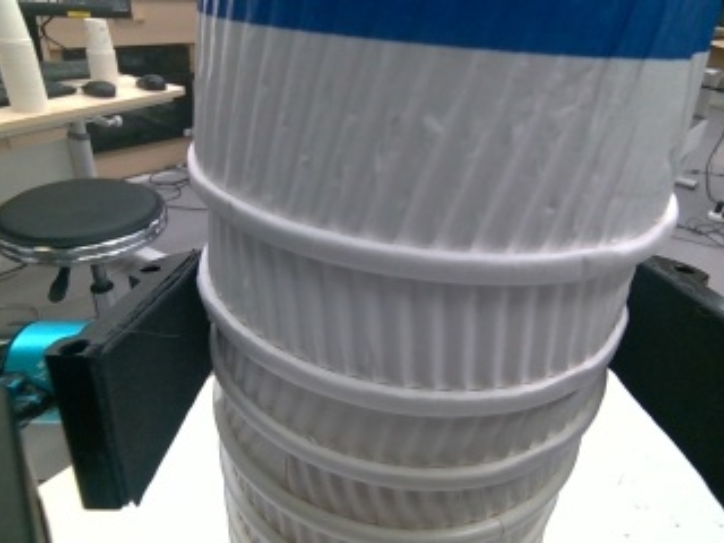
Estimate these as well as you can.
1. From where this photo was taken, how far away is the spot at pixel (460, 421)? No need to be exact. Don't use digits.
Sixty-one millimetres.
2. Between the spot at pixel (677, 487) and the spot at pixel (26, 105), which is nearer the lens?
The spot at pixel (677, 487).
3. Determine the distance from the spot at pixel (277, 421) to the spot at pixel (177, 71). No need to be exact. Don't use digits.
Two thousand eight hundred twenty-two millimetres.
